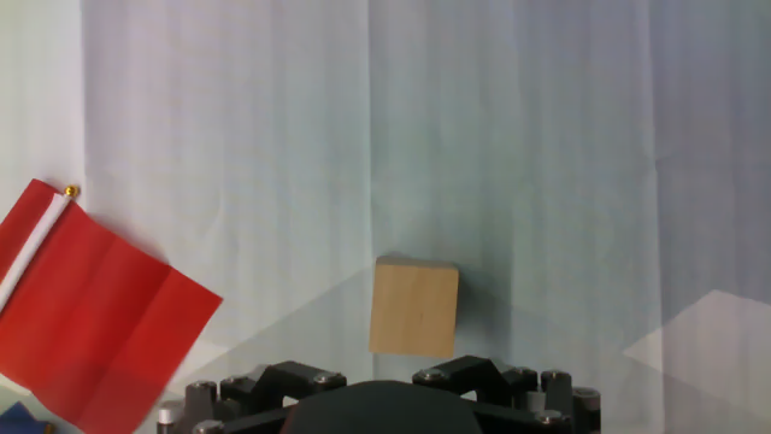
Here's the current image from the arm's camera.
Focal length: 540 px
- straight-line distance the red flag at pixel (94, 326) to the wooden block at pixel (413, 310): 9.8 inches
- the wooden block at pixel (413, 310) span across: 2.2 inches
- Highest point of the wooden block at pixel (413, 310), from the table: 2.3 inches
